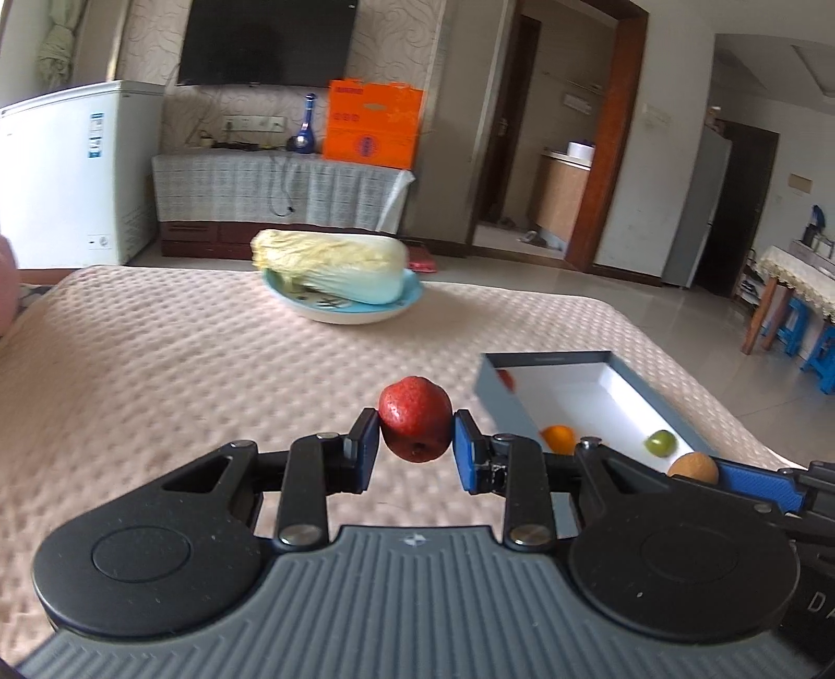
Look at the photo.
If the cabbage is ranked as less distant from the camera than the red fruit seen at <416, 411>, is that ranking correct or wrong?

wrong

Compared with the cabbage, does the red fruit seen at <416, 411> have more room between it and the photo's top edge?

yes

